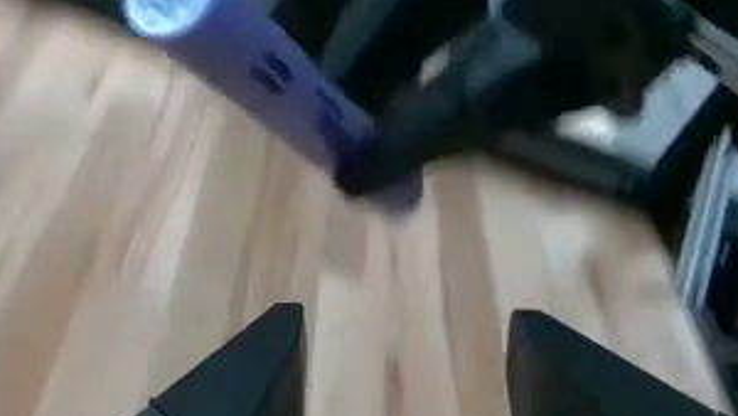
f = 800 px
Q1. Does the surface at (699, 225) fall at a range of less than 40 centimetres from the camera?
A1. No

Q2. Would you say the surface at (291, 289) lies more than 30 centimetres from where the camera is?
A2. Yes

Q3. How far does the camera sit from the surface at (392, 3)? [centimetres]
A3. 19.3

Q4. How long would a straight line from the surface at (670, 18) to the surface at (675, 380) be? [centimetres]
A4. 46.8

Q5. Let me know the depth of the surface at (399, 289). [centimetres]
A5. 52.9

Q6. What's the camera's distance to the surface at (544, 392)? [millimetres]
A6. 93

